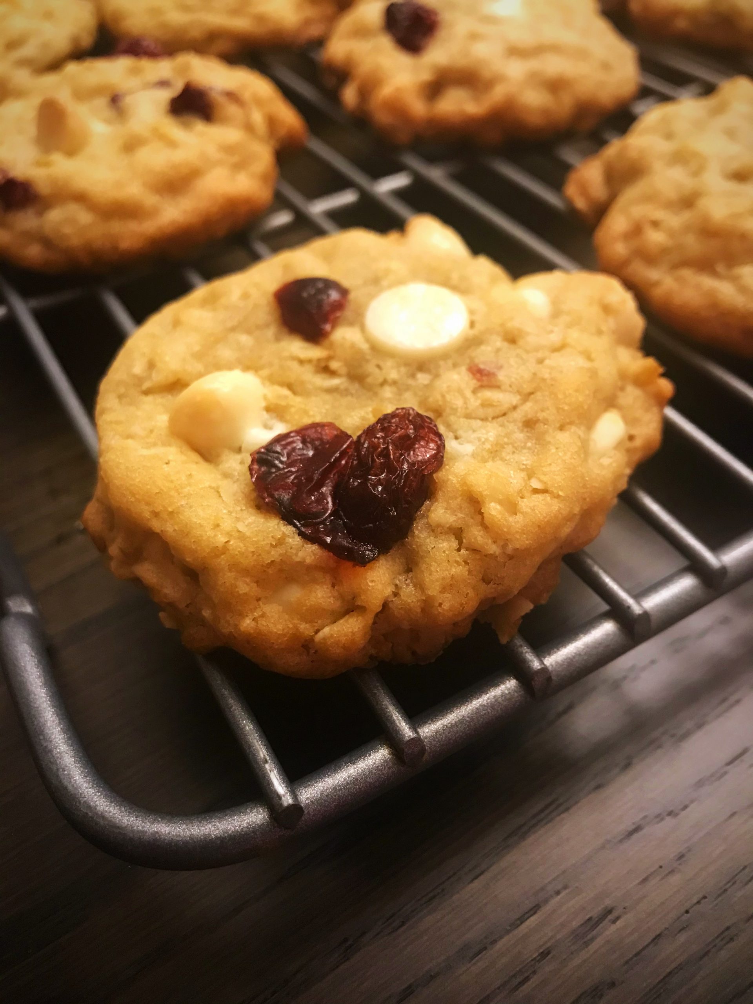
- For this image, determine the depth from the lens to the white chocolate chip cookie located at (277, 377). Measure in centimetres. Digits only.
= 12.5
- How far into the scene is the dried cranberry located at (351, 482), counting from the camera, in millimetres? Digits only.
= 111
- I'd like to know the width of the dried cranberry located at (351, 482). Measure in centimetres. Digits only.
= 1.8
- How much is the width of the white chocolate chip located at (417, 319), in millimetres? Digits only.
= 12
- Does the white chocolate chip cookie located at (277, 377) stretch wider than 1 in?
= yes
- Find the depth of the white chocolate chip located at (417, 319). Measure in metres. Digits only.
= 0.127
